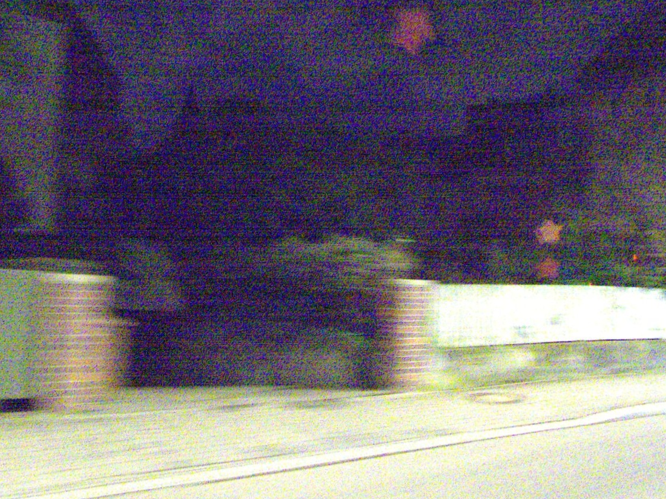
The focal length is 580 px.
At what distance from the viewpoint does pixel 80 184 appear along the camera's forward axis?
24415mm

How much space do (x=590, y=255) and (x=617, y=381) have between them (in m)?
2.97

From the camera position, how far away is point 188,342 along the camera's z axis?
674 inches

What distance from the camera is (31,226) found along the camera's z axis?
17.8 m

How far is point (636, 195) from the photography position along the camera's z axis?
13.4 meters

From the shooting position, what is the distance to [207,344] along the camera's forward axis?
15760 millimetres

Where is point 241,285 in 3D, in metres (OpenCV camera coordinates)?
(-2.19, 0.83, 13.74)

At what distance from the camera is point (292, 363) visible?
11.8m

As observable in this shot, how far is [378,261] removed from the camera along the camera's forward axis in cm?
959

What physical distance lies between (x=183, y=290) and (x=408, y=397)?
10.9 meters

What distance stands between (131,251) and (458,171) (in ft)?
101

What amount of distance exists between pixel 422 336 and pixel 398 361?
55 centimetres

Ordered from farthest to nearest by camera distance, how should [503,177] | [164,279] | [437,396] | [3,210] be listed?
[503,177] → [164,279] → [3,210] → [437,396]

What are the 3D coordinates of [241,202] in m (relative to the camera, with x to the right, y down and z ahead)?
(-2.57, -1.25, 16.13)

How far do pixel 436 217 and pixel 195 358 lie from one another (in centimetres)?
2922

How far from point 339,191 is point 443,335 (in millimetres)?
5083

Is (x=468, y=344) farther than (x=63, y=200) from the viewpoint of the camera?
No

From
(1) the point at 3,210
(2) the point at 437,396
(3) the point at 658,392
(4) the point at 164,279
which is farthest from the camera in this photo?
(4) the point at 164,279

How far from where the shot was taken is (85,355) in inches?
244

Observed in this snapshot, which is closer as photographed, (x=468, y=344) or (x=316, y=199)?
(x=468, y=344)

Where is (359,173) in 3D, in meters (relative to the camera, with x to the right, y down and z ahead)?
(0.59, -1.69, 13.89)

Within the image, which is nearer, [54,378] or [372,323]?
[54,378]

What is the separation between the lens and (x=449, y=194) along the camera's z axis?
43.0 meters
